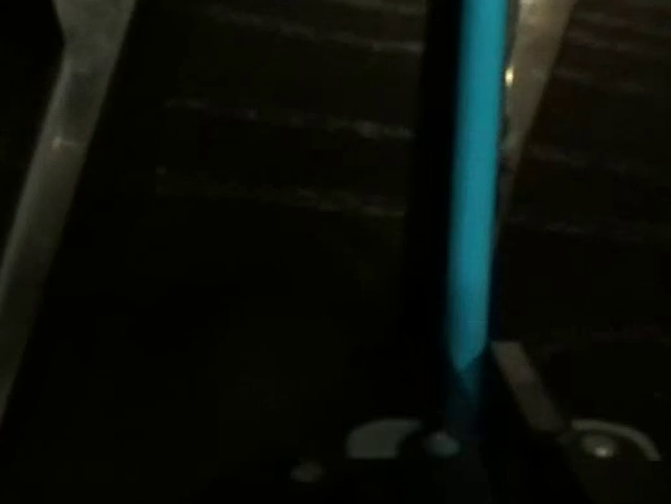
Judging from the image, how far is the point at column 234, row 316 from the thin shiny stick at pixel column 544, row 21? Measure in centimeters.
Around 7.2 centimeters, point to point.
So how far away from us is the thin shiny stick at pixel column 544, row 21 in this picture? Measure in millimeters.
I'd estimate 163 millimeters.
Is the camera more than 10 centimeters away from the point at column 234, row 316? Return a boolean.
true
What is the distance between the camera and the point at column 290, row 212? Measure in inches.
The camera is 6.5 inches from the point at column 290, row 212.
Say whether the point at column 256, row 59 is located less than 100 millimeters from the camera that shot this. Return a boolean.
false
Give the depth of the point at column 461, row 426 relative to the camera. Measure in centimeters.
Somewhere near 13.7 centimeters.
